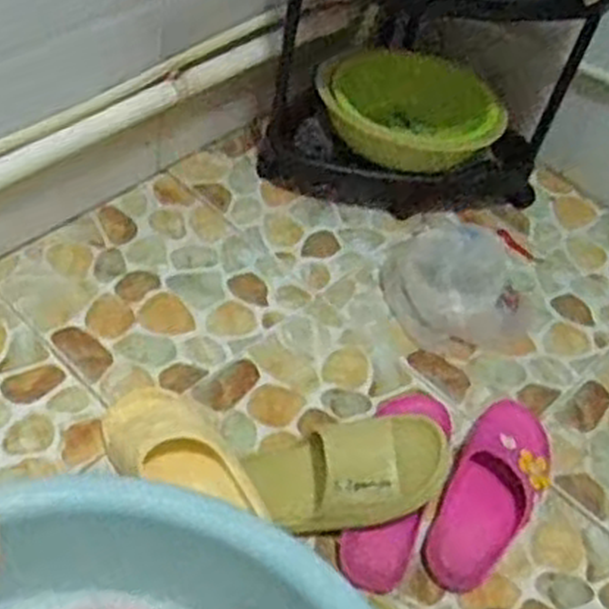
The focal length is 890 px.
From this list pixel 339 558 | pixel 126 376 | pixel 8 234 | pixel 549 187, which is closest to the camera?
pixel 339 558

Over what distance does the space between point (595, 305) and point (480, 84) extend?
0.329 meters

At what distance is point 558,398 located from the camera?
105.9cm

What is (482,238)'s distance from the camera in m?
1.086

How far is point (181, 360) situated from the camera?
103.4 centimetres

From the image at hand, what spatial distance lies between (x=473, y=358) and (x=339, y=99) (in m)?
0.371

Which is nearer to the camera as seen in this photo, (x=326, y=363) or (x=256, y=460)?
(x=256, y=460)

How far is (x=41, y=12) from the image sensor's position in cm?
97.6

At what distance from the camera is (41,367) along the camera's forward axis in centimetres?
100.4

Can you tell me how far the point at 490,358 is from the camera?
3.546ft

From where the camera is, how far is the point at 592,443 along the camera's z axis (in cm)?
102.5

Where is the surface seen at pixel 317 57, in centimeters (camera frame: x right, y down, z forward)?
(1.6, -30.7, 109.5)

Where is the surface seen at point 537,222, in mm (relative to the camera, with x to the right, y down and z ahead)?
(323, -114, 1235)

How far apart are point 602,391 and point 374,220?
14.74 inches

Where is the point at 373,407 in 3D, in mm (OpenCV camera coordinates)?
(79, 118, 1034)

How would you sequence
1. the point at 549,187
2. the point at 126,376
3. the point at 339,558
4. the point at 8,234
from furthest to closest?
the point at 549,187 → the point at 8,234 → the point at 126,376 → the point at 339,558

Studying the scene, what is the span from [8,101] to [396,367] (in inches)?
21.89

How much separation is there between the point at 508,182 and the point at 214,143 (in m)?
0.421

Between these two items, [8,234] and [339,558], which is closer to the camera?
[339,558]

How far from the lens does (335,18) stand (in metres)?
1.028

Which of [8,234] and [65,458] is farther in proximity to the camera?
[8,234]

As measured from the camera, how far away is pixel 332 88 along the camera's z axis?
1.135 metres

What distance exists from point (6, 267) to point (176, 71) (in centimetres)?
32.2
